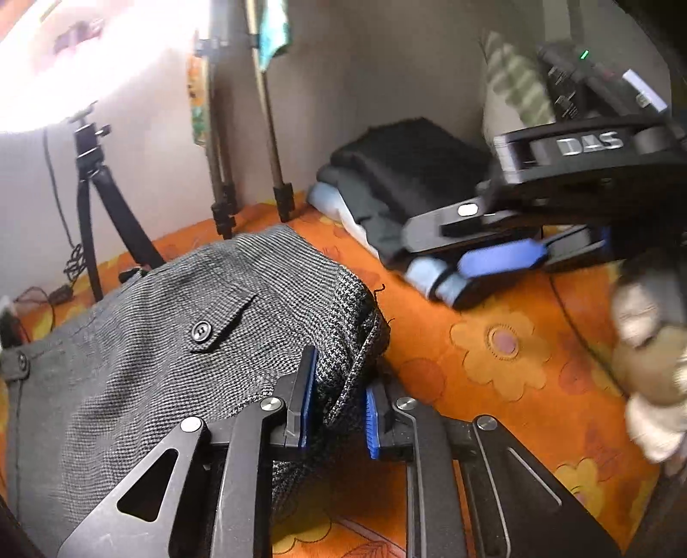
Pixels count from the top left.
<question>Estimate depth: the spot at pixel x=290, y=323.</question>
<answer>16.8 cm</answer>
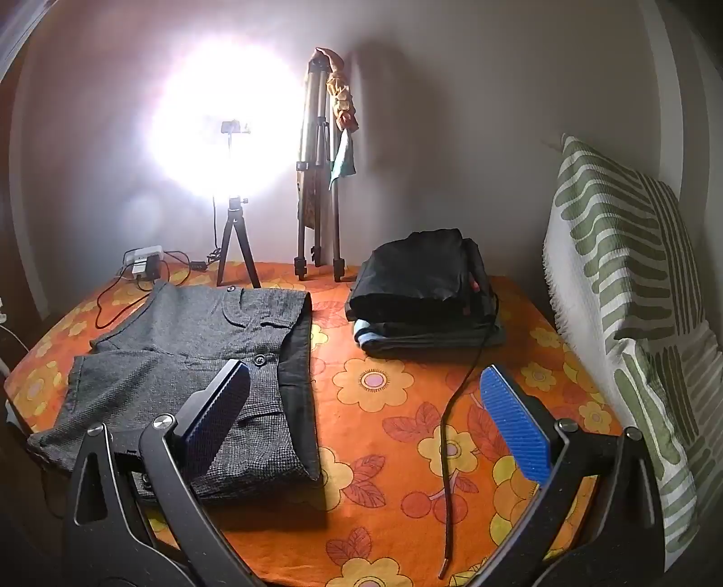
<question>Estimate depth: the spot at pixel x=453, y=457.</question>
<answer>24.6 cm</answer>
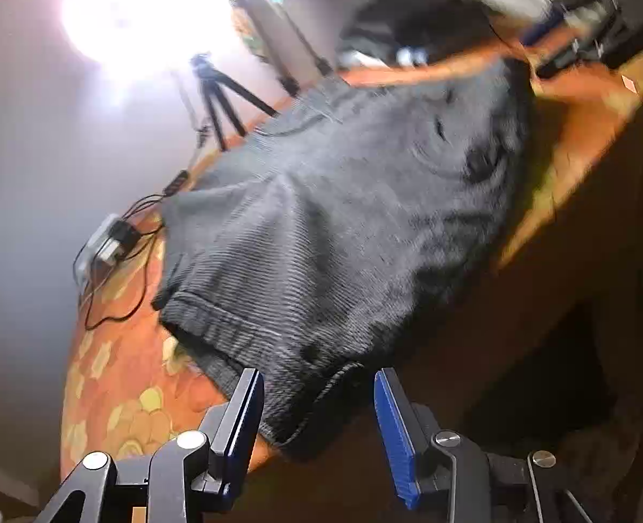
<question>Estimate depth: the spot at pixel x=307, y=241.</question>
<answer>22.7 cm</answer>
